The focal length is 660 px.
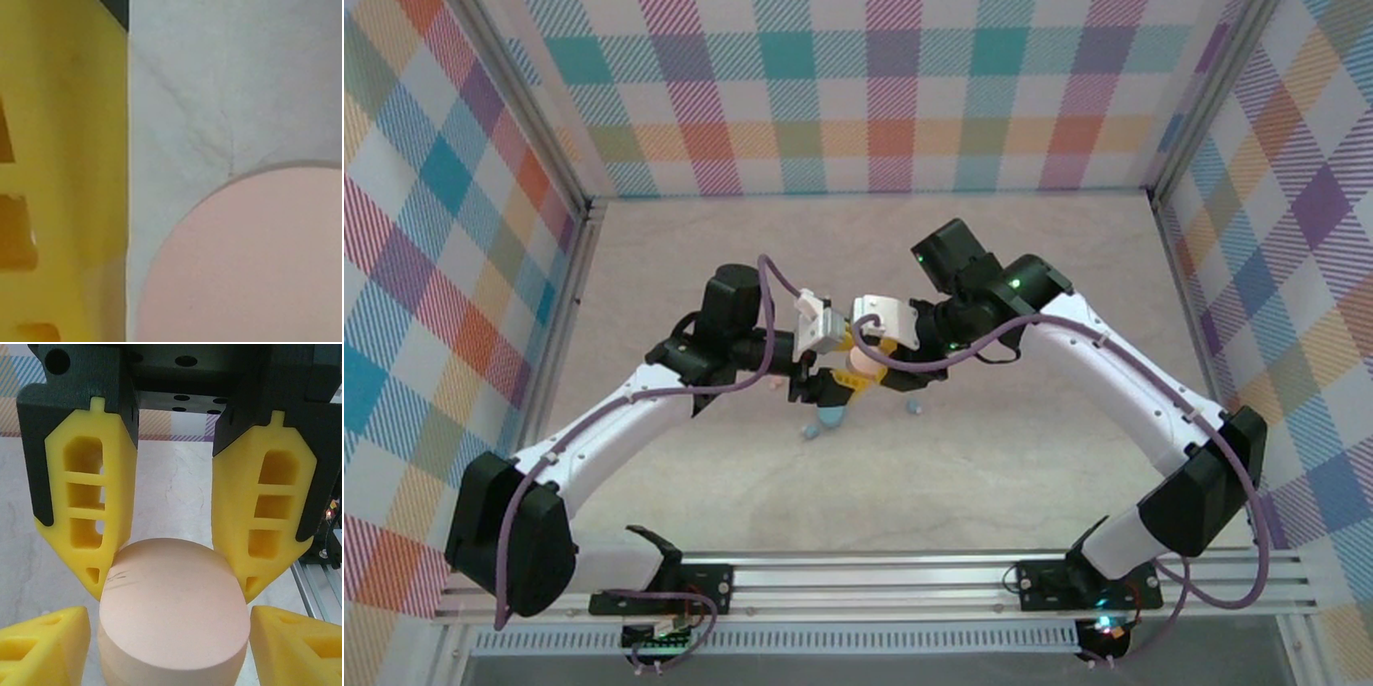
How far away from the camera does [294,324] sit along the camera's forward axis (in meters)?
0.07

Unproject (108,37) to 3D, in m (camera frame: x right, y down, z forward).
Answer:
(-0.008, -0.018, 0.095)

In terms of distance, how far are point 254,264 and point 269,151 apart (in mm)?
281

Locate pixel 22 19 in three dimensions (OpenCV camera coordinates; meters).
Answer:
(-0.014, -0.014, 0.068)

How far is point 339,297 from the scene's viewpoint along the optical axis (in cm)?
6.9

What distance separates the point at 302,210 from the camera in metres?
0.07

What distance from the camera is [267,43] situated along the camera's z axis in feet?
1.21

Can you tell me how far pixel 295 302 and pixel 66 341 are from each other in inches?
1.14

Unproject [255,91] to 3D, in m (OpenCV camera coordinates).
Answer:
(0.046, -0.043, 0.360)

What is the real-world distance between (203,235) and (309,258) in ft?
0.04

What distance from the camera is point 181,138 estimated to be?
358mm

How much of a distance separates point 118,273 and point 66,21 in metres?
0.04

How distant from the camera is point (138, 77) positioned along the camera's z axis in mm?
373

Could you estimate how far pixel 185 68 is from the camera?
0.37 metres

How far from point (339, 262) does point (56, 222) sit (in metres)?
0.03

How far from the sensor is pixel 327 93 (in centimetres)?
35.3

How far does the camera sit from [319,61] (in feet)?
1.18
